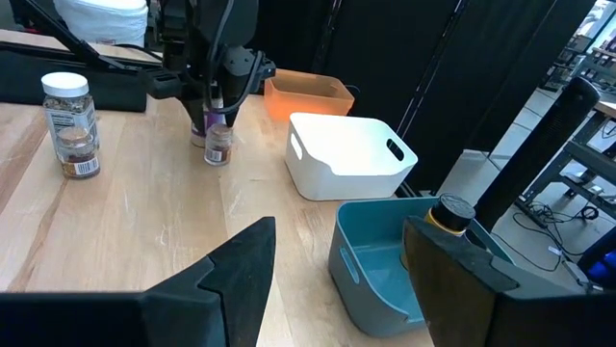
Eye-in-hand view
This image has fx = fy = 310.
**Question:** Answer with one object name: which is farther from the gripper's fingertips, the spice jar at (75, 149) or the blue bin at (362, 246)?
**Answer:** The spice jar.

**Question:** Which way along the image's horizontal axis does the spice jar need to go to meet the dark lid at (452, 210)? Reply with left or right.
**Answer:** Right.

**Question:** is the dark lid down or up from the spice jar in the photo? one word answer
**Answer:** Down.

